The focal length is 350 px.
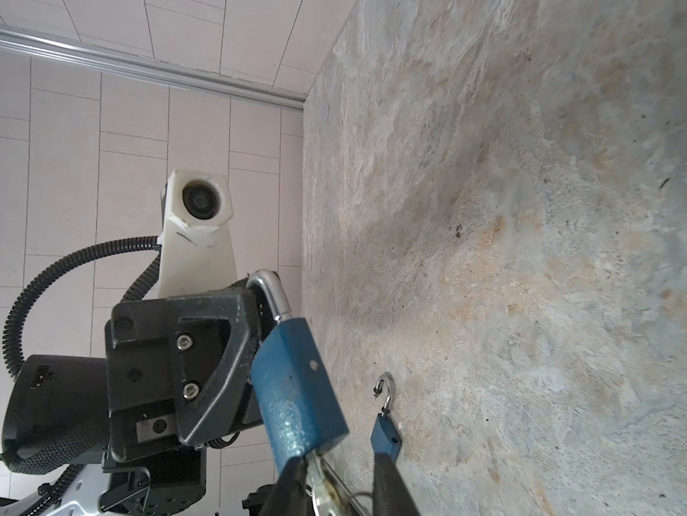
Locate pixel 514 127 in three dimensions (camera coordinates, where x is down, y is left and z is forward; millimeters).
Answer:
(-92, -130, 276)

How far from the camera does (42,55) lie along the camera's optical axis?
696mm

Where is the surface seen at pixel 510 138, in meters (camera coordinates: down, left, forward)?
(-0.085, -0.129, 0.278)

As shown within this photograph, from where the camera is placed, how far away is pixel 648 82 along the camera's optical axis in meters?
0.197

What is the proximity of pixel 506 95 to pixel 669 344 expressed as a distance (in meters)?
0.195

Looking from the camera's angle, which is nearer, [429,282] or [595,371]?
[595,371]

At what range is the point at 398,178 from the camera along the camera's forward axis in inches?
16.78

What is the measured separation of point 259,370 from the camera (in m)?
0.109

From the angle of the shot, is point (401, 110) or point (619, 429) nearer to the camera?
point (619, 429)

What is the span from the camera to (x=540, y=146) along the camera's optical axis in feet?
0.832

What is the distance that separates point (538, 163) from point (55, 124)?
0.873 meters

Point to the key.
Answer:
[326,497]

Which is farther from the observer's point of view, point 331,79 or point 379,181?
point 331,79

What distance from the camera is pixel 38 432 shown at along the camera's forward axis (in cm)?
19.4

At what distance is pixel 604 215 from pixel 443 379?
18.8cm

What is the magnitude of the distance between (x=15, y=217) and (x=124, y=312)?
0.741 metres

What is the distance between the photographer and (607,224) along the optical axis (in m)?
0.209

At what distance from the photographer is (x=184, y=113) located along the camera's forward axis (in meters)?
0.795
